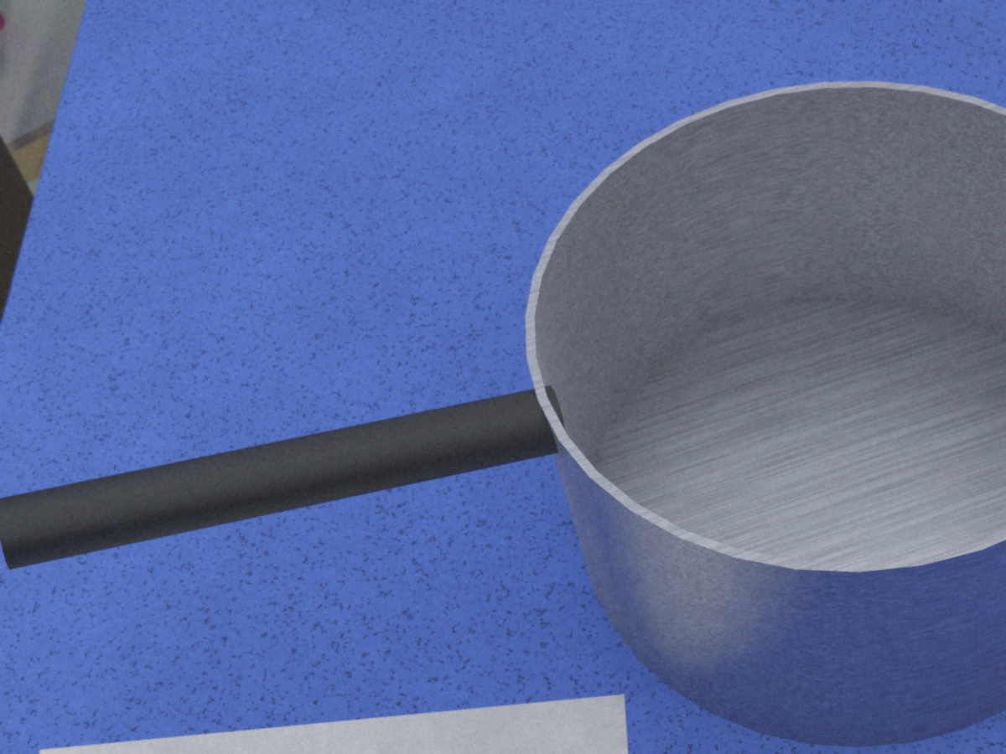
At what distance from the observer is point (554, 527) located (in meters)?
0.646

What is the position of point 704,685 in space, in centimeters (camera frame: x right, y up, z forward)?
(6.7, -10.2, 57.3)

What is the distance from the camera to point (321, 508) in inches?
26.35

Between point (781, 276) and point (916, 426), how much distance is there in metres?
0.080

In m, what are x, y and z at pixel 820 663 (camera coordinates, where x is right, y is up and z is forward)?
(0.097, -0.088, 0.528)

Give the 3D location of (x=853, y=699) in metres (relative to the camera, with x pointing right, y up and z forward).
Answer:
(0.110, -0.101, 0.544)

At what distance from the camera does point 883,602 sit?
1.624 feet

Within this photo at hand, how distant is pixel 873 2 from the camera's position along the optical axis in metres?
0.796

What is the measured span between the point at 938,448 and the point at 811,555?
6.5 cm

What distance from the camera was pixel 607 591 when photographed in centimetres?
58.9

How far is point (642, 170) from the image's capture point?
605 millimetres

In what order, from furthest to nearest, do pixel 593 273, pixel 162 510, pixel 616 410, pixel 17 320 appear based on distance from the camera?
1. pixel 17 320
2. pixel 616 410
3. pixel 593 273
4. pixel 162 510

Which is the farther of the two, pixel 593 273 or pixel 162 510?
pixel 593 273

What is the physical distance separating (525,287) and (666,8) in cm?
18.0

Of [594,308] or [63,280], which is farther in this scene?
[63,280]

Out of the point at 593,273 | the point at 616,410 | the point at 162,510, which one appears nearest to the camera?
the point at 162,510

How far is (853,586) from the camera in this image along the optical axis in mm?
488

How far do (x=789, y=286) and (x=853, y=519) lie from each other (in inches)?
4.14

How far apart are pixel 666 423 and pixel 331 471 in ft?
0.592

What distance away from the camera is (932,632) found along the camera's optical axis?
512 millimetres

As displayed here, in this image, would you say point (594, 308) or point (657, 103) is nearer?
point (594, 308)

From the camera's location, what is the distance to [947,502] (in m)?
0.619

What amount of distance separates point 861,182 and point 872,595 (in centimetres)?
19.7
